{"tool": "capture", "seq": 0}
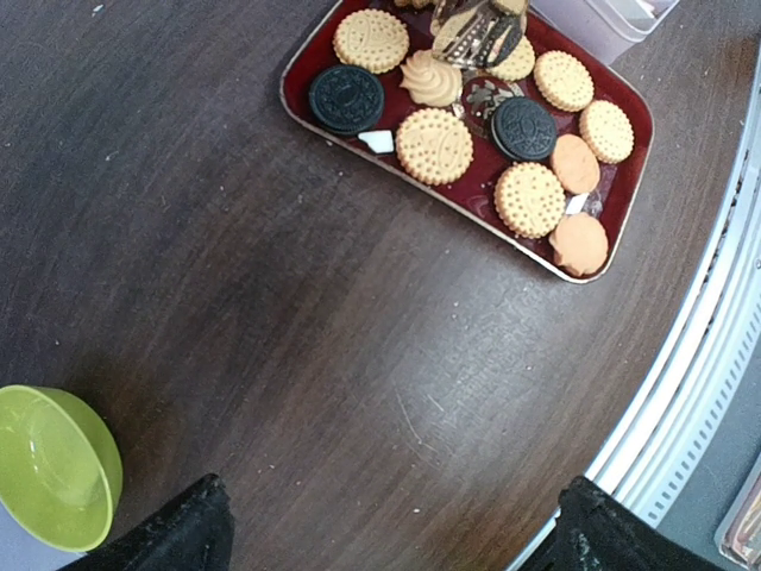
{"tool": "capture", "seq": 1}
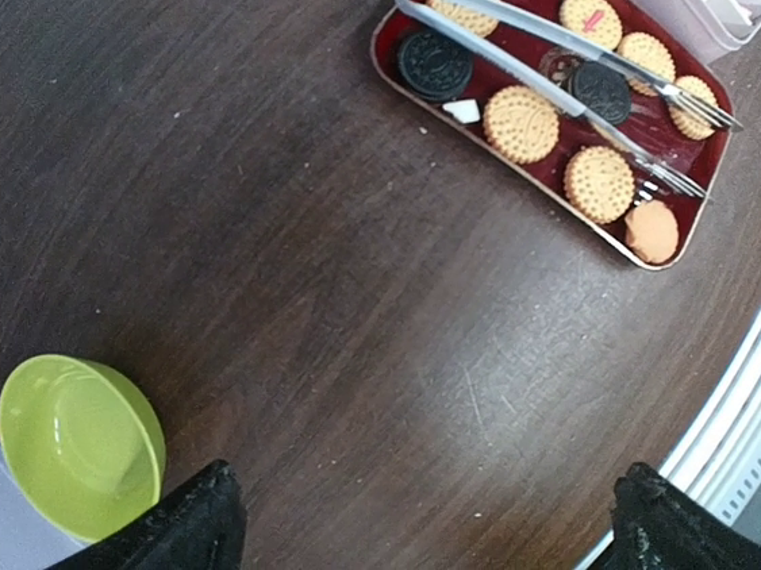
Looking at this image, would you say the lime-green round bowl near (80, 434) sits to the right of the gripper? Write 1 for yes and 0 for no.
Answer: 0
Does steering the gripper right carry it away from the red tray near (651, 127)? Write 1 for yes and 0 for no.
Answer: 0
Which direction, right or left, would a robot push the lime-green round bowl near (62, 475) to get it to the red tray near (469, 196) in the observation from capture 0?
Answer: right
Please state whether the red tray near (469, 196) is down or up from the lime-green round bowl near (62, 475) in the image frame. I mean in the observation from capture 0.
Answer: up
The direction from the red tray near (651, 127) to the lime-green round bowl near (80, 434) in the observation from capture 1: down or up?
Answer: down
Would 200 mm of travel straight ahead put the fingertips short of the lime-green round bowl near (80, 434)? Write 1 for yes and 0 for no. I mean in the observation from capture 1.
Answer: 0
